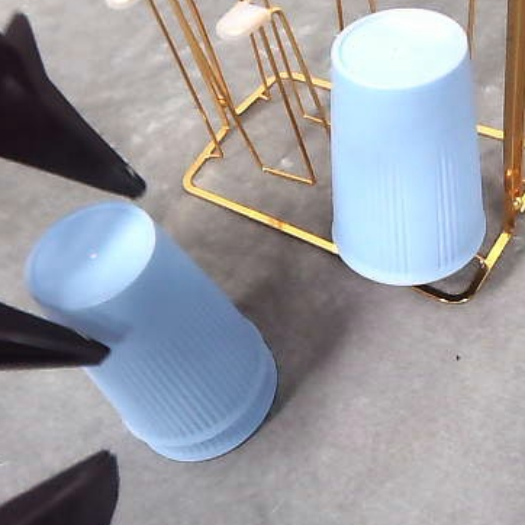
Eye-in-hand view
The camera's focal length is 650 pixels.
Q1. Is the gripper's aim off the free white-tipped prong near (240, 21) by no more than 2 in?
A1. no

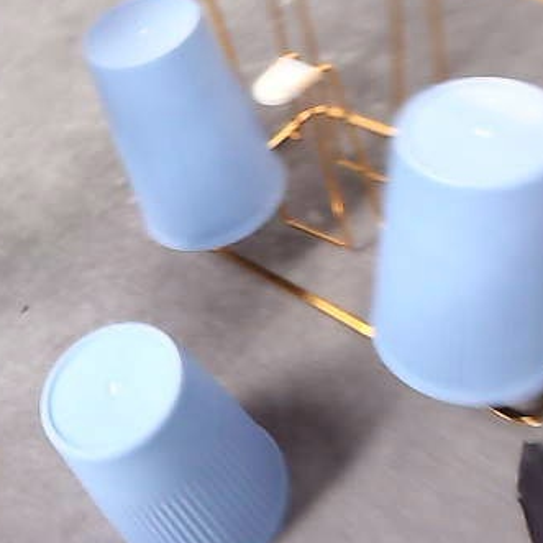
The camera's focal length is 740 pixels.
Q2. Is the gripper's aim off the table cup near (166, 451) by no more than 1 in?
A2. no

